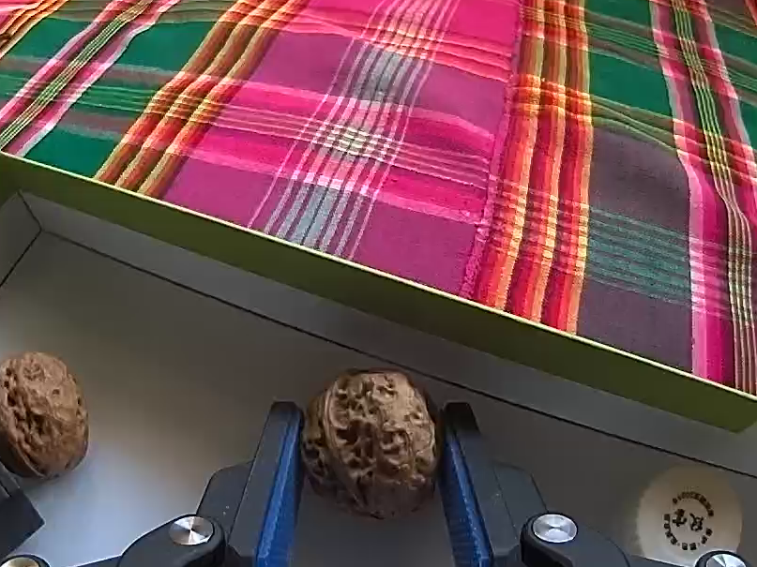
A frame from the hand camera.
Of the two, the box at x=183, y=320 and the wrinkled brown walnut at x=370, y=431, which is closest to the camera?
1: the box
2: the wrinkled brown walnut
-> 2: the wrinkled brown walnut
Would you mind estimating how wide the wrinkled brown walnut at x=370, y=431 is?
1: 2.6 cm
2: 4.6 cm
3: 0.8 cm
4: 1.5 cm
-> 1: 2.6 cm
